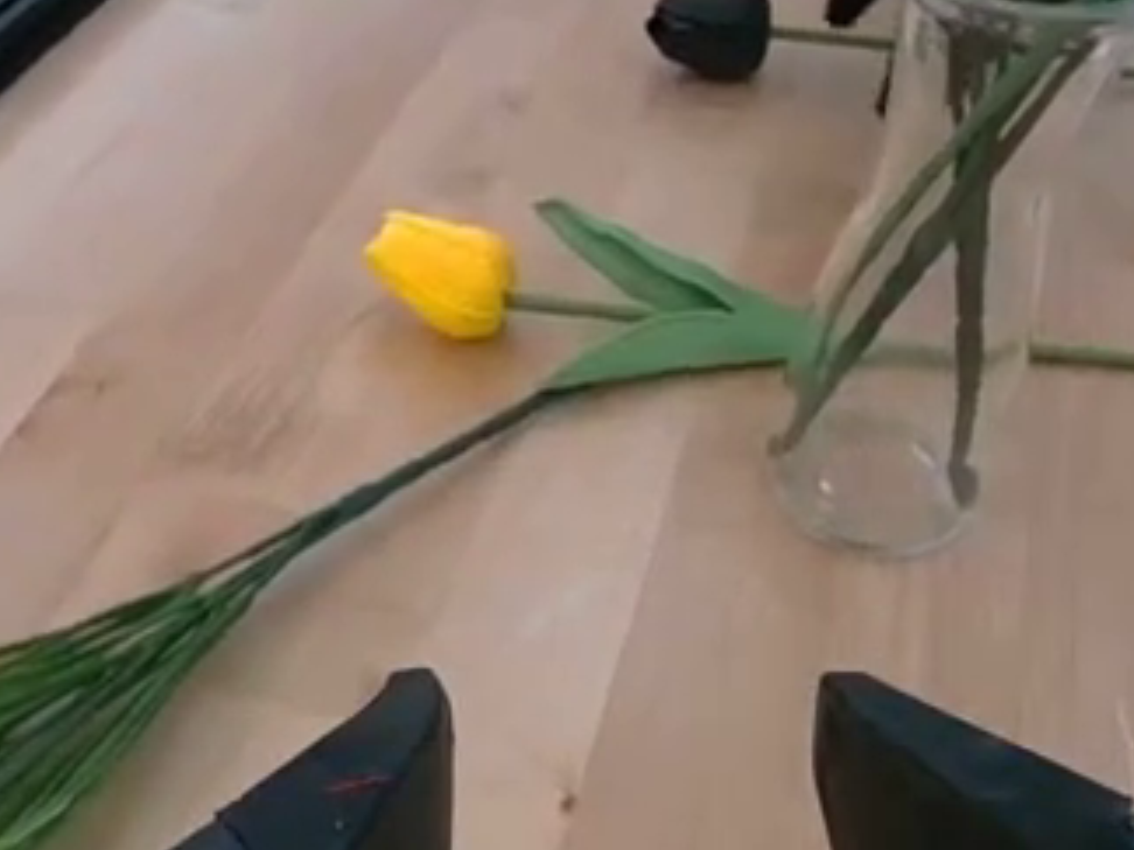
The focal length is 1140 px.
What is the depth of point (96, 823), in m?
0.251
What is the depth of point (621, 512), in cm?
30.6
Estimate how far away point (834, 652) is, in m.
0.277
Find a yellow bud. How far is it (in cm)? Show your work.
Position in the image: (439, 274)
Edges: (366, 258), (512, 294)
Size in the image = sqrt((512 - 366)**2 + (294 - 258)**2) = 150 px
Physical size ~ 4.4 cm
Depth = focal length * physical size / size in the image = 1140 * 4.4 / 150 = 33.4 cm
